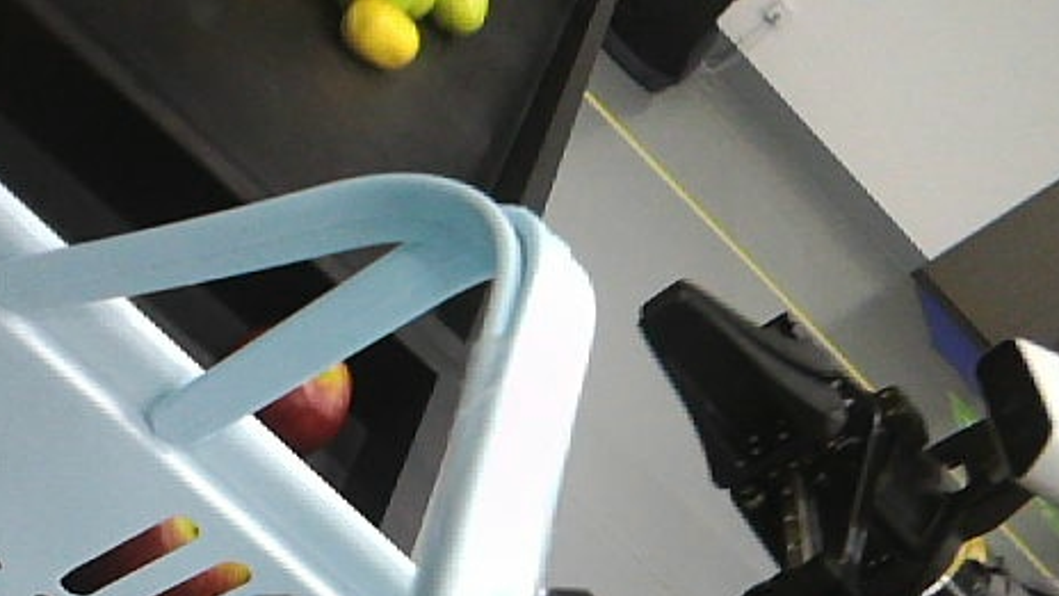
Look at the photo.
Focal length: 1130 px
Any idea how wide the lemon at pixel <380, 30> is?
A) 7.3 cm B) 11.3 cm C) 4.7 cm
A
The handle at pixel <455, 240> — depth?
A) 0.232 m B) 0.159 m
B
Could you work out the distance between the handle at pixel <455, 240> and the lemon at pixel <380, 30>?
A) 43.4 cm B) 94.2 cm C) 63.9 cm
B
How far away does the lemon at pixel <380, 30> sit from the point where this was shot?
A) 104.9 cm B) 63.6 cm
A
